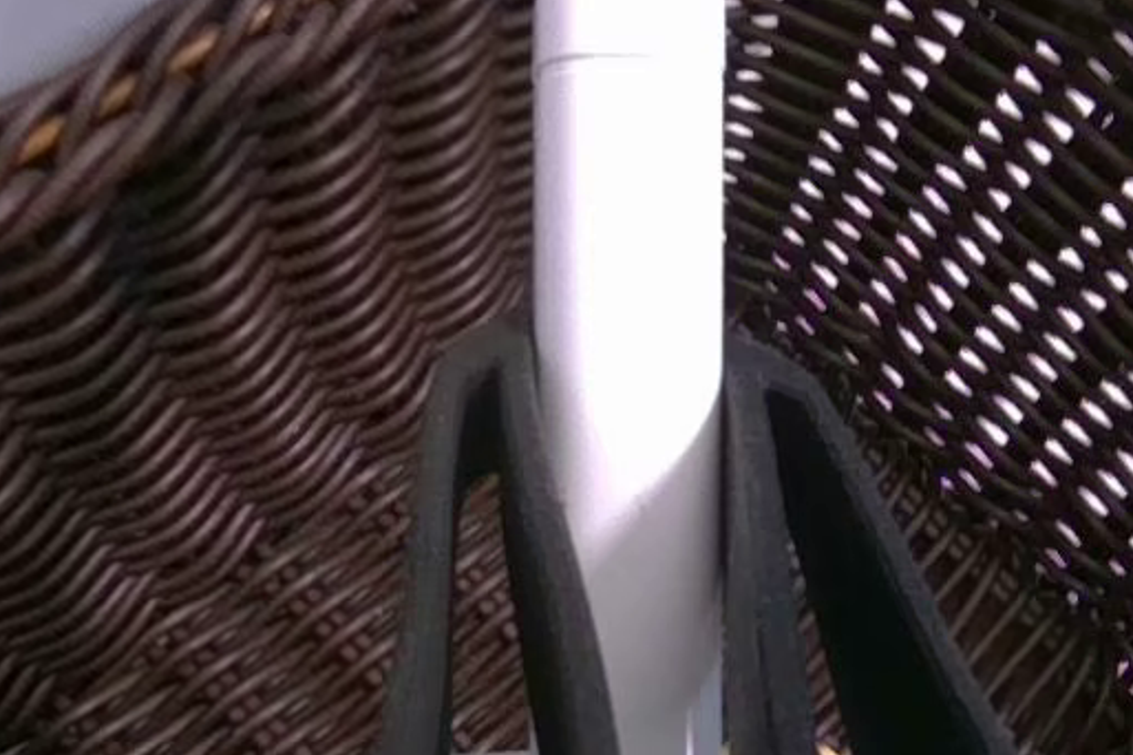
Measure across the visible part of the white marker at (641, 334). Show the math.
Physical span: about 2.1 cm
Endpoints: (535, 334), (721, 334)
Apparent span = 721 - 535 = 186 px
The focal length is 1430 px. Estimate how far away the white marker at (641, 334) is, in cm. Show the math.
Distance from the camera = focal length * physical span / apparent span = 1430 * 2.1 / 186 = 16.1 cm
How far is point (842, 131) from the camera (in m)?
0.24
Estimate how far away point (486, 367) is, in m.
0.16
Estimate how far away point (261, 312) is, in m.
0.21
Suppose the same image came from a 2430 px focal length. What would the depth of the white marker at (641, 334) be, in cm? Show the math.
Distance from the camera = focal length * physical span / apparent span = 2430 * 2.1 / 186 = 27.4 cm
